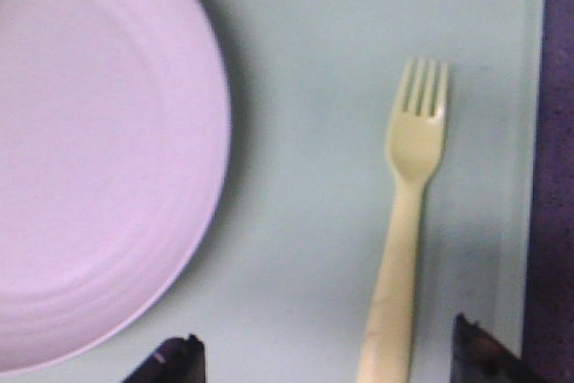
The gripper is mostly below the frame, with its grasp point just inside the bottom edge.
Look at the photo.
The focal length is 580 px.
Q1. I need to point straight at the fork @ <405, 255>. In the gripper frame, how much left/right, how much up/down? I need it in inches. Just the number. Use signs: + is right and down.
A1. (1.5, 1.6)

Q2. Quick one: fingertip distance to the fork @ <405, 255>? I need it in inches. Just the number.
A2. 6.2

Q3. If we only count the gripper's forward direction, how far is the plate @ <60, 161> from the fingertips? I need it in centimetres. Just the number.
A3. 17.9

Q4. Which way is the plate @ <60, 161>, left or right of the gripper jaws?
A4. left

